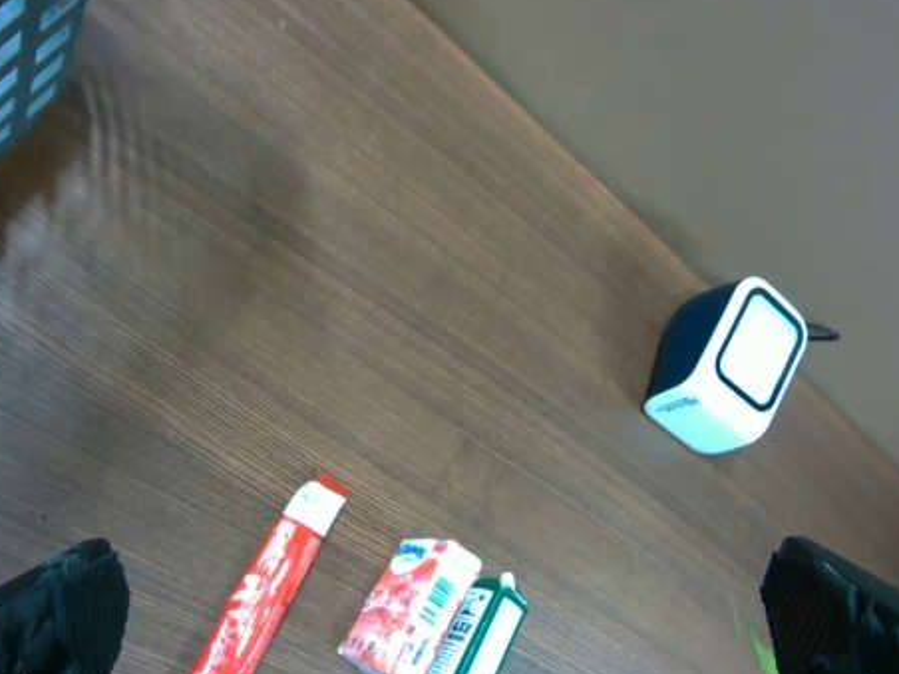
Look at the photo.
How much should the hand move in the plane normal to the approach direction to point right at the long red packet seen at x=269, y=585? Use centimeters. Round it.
9 cm left, 19 cm down

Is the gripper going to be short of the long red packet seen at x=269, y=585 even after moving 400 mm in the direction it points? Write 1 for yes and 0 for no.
0

